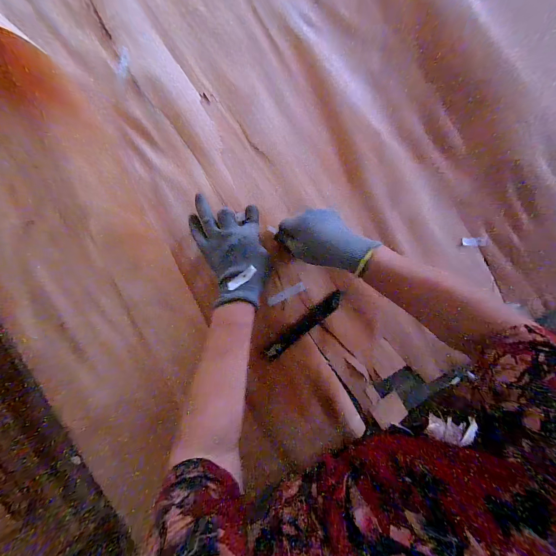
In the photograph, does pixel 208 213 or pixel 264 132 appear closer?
pixel 208 213

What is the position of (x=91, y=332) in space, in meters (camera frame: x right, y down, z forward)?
(-0.317, 0.093, 0.425)

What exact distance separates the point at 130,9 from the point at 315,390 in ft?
2.194

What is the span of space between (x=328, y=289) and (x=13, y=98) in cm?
55.4

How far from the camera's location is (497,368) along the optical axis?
0.245 meters

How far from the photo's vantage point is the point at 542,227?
43.0cm

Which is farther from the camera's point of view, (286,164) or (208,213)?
(286,164)

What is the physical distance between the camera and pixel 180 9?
40.0 centimetres

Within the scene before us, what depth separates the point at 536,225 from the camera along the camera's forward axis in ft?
1.418

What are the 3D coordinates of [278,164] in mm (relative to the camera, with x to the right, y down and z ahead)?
(0, -188, 416)

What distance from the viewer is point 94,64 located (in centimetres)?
38.5

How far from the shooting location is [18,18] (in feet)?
1.242

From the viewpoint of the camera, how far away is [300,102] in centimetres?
41.2

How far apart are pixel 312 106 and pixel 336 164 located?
0.102 metres

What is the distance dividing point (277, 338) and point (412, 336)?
22.5 centimetres

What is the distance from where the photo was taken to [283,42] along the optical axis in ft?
1.339

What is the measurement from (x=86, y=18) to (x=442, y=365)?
0.783m

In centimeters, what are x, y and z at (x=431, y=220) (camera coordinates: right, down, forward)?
(26.0, -9.7, 42.5)

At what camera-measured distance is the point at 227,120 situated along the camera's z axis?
40.6 centimetres

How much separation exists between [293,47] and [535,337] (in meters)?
0.516
